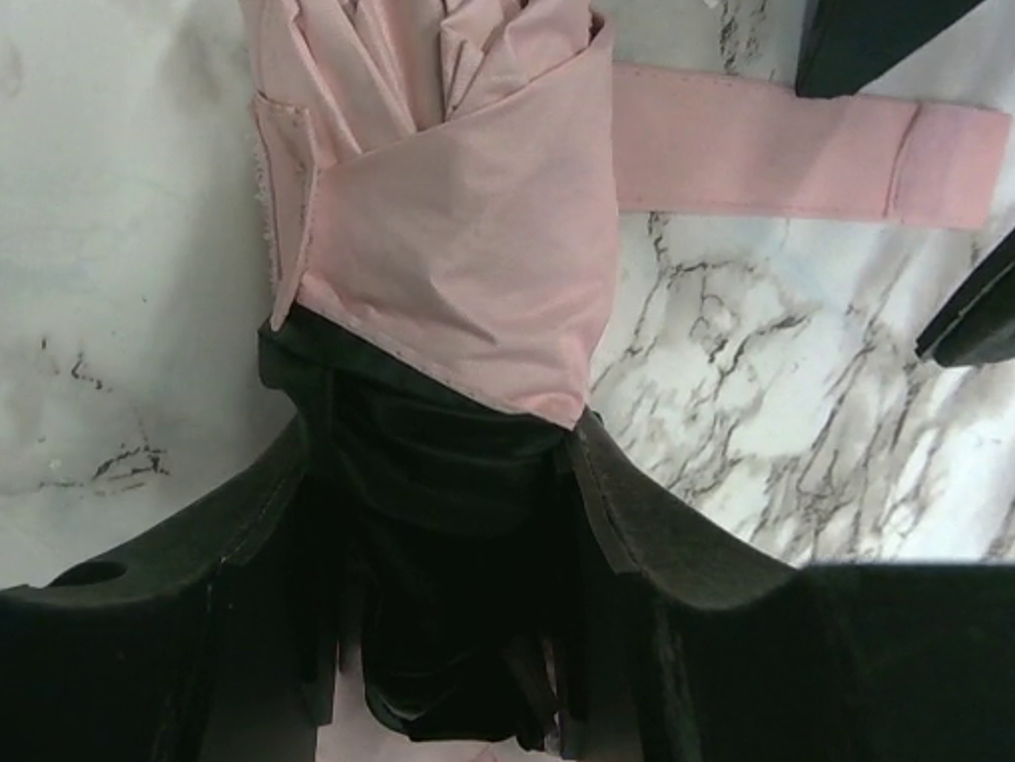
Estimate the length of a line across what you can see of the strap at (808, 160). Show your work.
Actual size: about 2.7 cm
Edge pixels: (806, 216), (812, 100)
Size in pixels = sqrt((812 - 806)^2 + (216 - 100)^2) = 116 px
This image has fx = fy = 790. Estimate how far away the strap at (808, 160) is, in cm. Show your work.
Depth = focal length * actual size / size in pixels = 790 * 2.7 / 116 = 18.4 cm
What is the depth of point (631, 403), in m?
0.18
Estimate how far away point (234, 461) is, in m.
0.15
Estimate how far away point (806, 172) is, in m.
0.18
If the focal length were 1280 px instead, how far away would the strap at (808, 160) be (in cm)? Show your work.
Depth = focal length * actual size / size in pixels = 1280 * 2.7 / 116 = 29.8 cm
